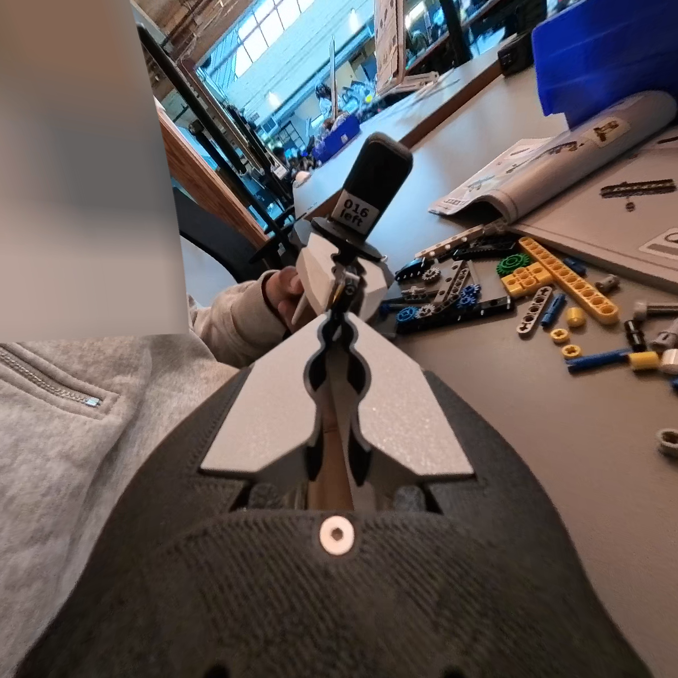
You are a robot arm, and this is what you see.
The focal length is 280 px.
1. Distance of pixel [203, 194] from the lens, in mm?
1711 mm
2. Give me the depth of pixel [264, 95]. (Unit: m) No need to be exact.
4.97 m
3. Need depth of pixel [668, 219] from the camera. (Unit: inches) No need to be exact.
6 in
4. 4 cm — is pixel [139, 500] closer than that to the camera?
no
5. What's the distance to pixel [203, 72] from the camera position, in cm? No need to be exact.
483 cm
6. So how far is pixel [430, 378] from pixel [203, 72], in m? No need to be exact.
6.97 m
